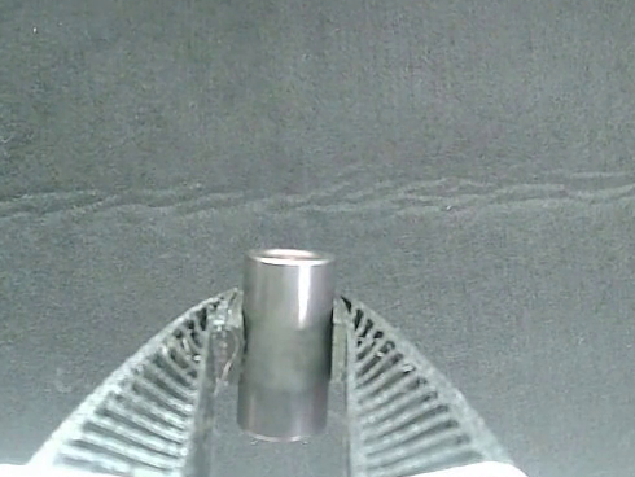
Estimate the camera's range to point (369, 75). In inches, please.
11.6in.

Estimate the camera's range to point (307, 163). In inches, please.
11.3in.

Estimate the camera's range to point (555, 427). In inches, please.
11.8in.

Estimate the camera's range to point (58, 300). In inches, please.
10.4in.

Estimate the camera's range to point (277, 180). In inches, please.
11.2in.

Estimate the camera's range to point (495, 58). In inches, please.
12.1in.

